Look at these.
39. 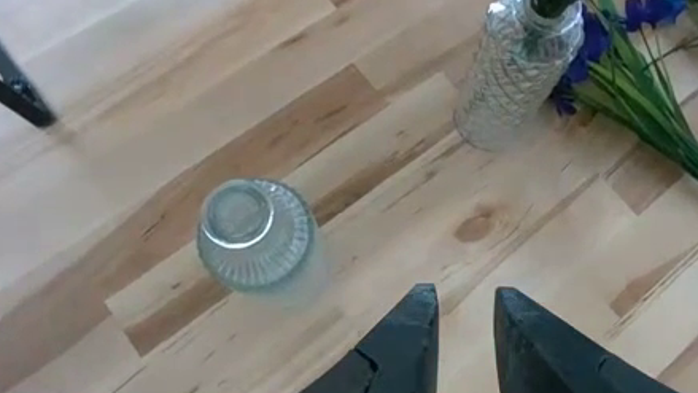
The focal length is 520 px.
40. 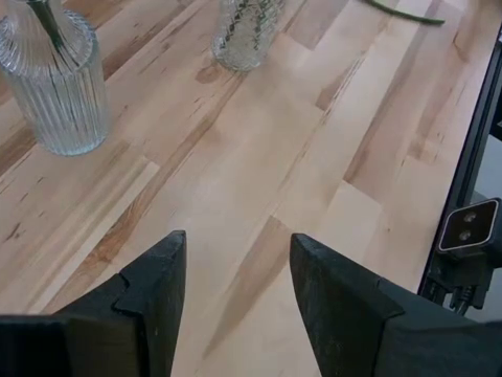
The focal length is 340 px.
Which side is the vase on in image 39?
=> right
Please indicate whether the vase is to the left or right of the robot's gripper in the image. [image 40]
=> left
